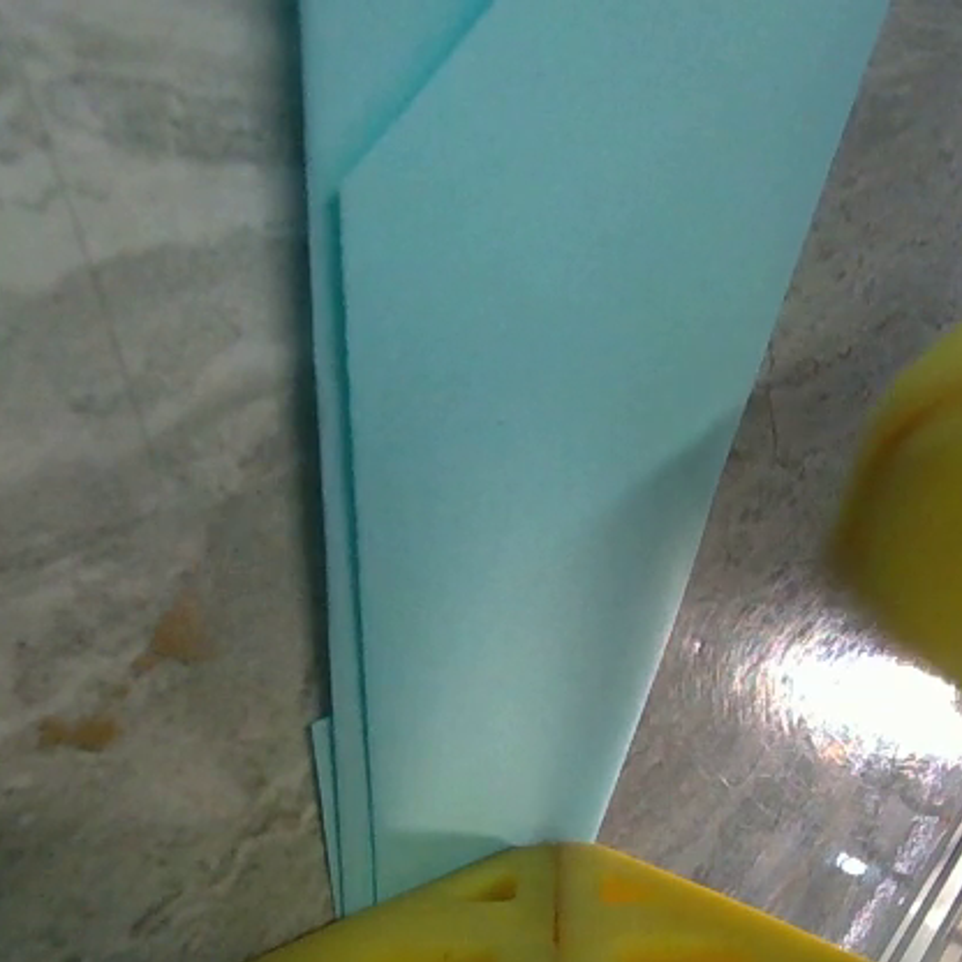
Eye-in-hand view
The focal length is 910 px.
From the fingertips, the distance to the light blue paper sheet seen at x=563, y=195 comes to 6.7 centimetres.
